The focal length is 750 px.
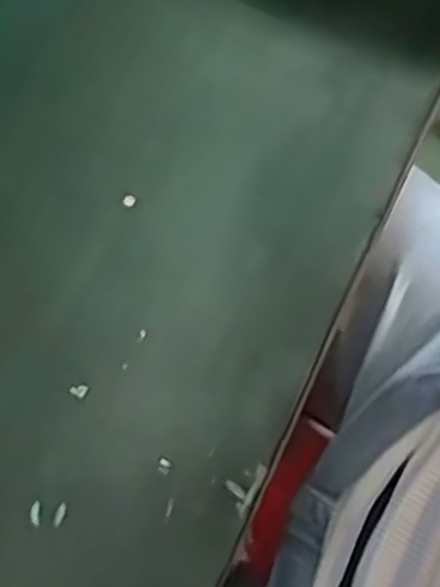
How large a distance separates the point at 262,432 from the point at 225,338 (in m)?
0.047

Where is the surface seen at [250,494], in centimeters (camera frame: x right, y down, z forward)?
(1.3, 9.0, 36.1)

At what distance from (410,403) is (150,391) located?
20.7 cm

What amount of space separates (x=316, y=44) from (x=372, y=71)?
0.036 m

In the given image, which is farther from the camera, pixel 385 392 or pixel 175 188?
pixel 385 392

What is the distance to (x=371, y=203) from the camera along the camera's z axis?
0.394m

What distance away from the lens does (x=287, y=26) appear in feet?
1.402

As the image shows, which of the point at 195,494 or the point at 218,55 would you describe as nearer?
the point at 195,494

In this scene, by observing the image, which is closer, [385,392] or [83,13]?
[83,13]

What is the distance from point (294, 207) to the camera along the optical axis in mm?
392

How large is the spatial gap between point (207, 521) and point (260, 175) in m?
0.173

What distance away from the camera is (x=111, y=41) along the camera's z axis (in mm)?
419

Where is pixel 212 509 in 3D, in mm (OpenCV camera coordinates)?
(-5, 97, 359)

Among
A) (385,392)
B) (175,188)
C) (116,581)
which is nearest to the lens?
(116,581)

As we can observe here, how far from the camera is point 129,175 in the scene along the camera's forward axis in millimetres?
401

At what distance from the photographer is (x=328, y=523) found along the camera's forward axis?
0.447 meters

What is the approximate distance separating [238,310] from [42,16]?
215mm

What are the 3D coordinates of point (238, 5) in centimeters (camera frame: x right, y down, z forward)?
(1.1, -17.1, 42.7)

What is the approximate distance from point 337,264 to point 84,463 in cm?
15.7

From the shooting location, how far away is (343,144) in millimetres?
404

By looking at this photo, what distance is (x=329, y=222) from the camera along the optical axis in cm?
39.0

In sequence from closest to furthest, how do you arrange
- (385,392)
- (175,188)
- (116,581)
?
(116,581) → (175,188) → (385,392)

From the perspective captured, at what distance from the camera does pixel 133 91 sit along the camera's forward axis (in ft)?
1.359
